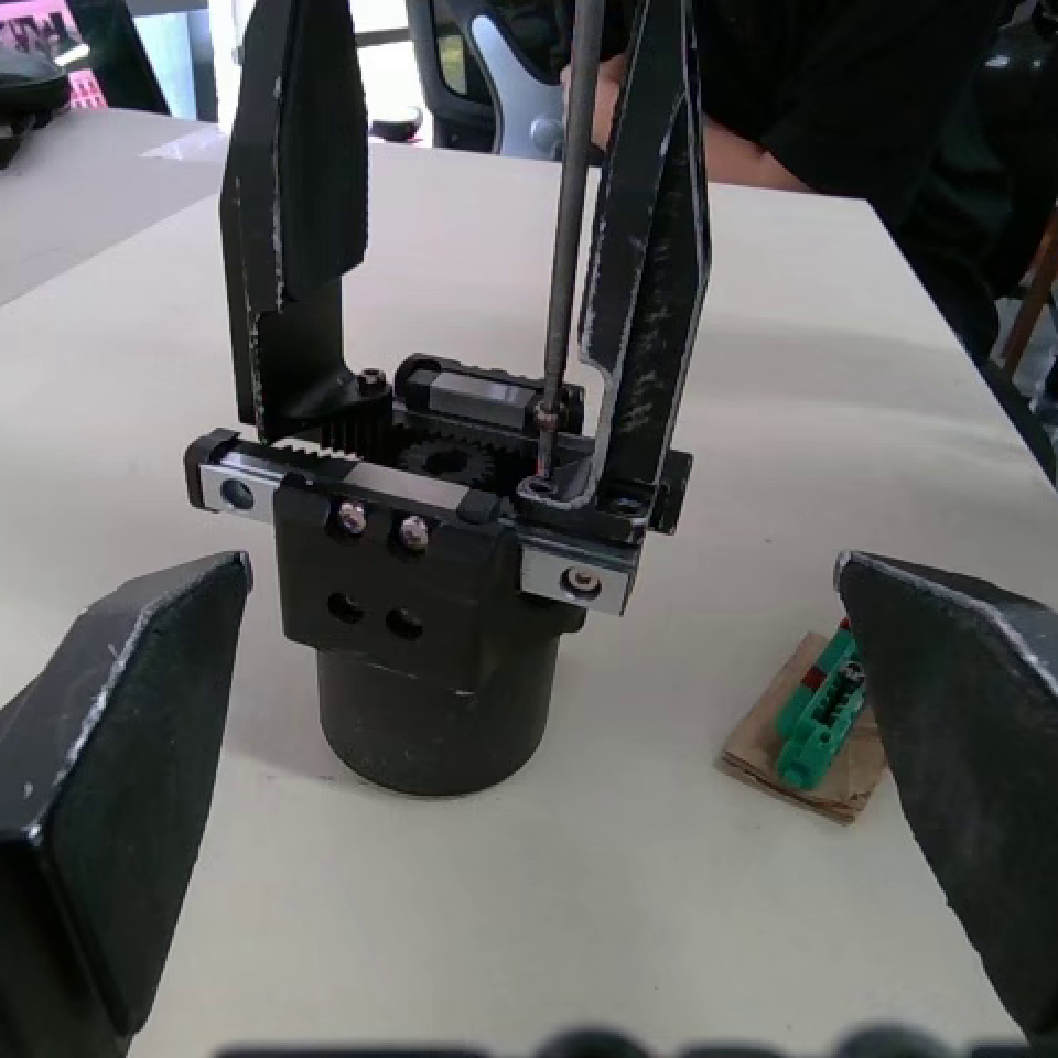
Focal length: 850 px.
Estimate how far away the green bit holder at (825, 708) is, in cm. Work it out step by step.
Actual size: about 1.3 cm
Endpoints: (796, 690), (852, 725)
Apparent size = sqrt((852 - 796)^2 + (725 - 690)^2) = 66 px
Distance = focal length * actual size / apparent size = 850 * 1.3 / 66 = 16.7 cm
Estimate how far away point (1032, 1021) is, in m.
0.065
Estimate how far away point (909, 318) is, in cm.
38.9
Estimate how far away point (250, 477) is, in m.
0.139
